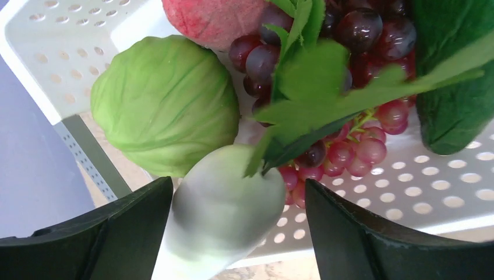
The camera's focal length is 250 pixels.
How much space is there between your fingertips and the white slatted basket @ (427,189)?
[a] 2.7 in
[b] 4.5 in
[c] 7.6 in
[b]
